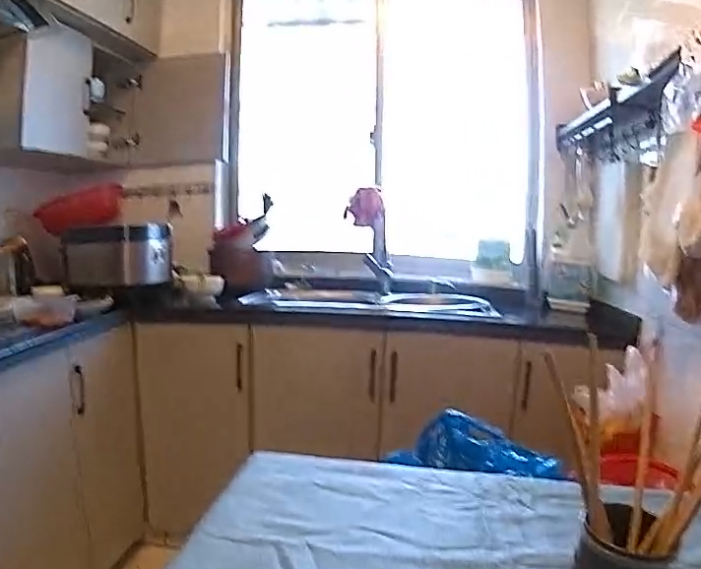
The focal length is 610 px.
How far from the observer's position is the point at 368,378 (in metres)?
1.64

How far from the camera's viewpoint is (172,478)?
1725 mm

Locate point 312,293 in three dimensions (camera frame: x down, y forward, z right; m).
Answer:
(0.031, 2.038, -0.126)

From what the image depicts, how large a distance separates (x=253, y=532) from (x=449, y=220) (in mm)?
1797

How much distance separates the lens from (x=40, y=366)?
1.20 m

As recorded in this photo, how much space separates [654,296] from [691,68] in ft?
2.31

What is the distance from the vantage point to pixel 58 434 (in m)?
1.27

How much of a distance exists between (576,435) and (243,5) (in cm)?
229.7

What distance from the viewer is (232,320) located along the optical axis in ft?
5.47

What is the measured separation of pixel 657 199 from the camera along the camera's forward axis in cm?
132.2

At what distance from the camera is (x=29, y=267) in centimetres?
174.9

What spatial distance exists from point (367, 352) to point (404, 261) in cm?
65.8

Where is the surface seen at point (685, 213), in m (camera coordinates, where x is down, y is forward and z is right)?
(-0.177, 1.064, 0.654)

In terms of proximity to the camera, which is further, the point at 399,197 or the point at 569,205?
the point at 399,197

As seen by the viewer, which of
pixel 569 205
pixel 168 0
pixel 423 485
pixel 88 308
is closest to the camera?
pixel 423 485

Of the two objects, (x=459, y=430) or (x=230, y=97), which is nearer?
(x=459, y=430)

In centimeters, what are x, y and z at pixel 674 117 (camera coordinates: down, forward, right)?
(-34.7, 99.9, 60.2)

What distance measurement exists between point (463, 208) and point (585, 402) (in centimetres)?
100.2

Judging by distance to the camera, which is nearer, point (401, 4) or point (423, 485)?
point (423, 485)

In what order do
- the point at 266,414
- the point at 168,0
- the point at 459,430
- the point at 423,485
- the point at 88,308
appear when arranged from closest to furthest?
the point at 423,485, the point at 459,430, the point at 88,308, the point at 266,414, the point at 168,0

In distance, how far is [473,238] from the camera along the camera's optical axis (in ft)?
7.23

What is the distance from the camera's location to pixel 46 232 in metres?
2.02

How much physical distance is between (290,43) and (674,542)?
7.351 feet
